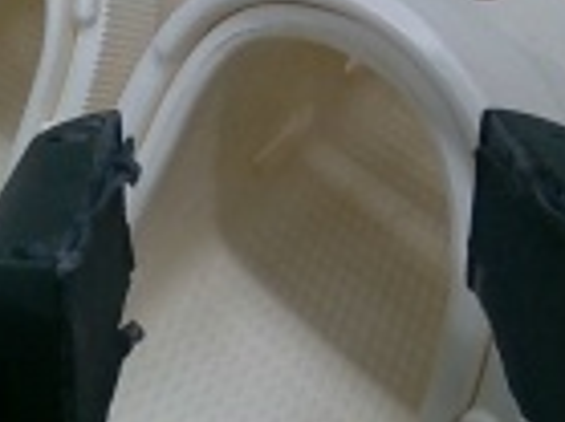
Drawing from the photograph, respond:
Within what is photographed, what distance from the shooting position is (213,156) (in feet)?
0.60

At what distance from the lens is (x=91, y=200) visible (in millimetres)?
82

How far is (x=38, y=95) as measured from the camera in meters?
0.17

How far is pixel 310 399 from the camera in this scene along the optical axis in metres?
0.20

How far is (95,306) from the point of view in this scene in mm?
79

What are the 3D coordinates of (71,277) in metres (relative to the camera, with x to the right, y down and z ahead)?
(-0.017, 0.005, 0.071)

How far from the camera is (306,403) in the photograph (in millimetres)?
196

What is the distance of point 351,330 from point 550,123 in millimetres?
113

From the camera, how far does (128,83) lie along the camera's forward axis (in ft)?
0.56

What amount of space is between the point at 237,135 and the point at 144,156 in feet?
0.12

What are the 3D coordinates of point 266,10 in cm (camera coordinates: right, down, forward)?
(-0.3, -3.3, 14.1)

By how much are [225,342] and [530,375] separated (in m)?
0.12

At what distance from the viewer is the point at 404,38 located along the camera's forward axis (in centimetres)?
12.6

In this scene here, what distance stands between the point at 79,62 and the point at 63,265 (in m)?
0.10

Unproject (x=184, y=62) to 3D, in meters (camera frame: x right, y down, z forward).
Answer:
(-0.017, -0.026, 0.153)

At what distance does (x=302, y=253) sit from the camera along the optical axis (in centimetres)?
20.9

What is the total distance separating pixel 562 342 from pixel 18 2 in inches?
7.54
